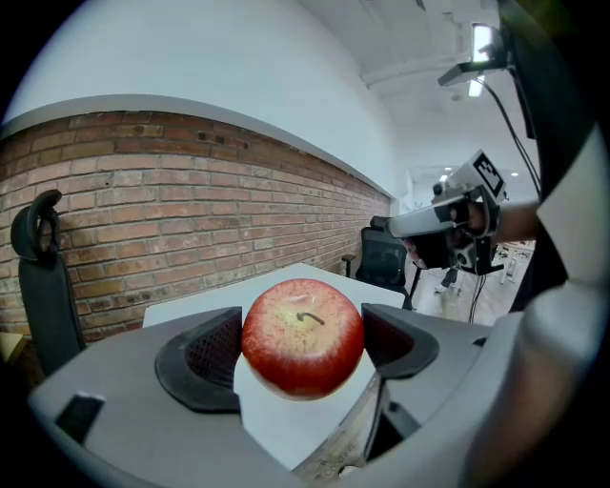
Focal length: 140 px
- does the camera sit more than 30 centimetres from the surface at (406, 221)
Answer yes or no.
- No.
- How far from the surface at (352, 123) is the surface at (313, 231)?
- roughly 95.4 centimetres
- Find an apple. Give the pixel, then the depth in centimetres.
- (304, 335), 6.0 centimetres
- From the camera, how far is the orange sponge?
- This photo doesn't show any orange sponge.
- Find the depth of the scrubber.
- I'd need a view that shows the scrubber, and this one doesn't.
